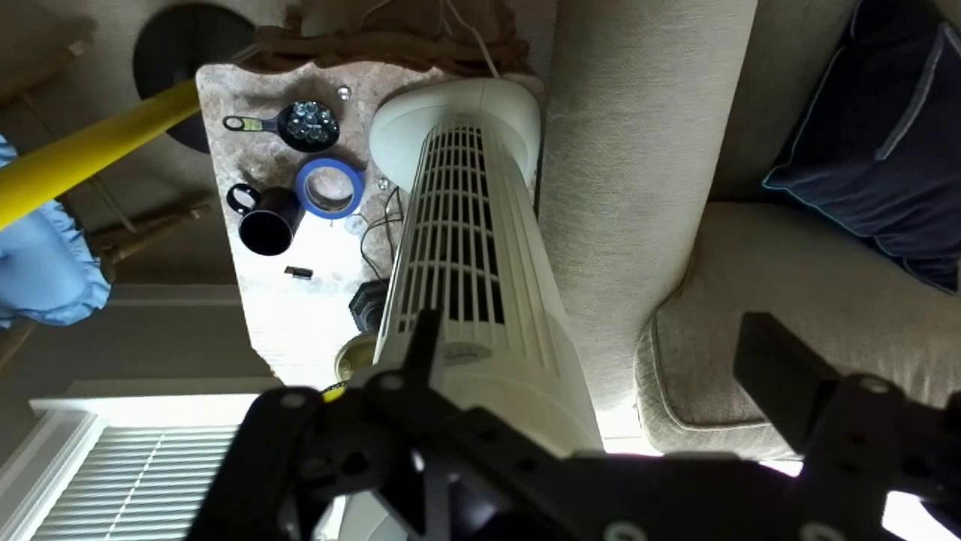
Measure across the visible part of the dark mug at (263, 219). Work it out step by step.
Physical size ≈ 10.7 cm
Opposite edges: (260, 254), (266, 188)
Size in the image = √((266 − 260)² + (254 − 188)²) = 66 px
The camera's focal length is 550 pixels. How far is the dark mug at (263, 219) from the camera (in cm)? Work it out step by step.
Depth = focal length × physical size / size in the image = 550 × 10.7 / 66 = 89.2 cm
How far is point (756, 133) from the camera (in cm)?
100.6
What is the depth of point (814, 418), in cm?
12.5
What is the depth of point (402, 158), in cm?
87.3
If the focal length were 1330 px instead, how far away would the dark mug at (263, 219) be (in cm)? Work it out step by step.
Depth = focal length × physical size / size in the image = 1330 × 10.7 / 66 = 215.6 cm
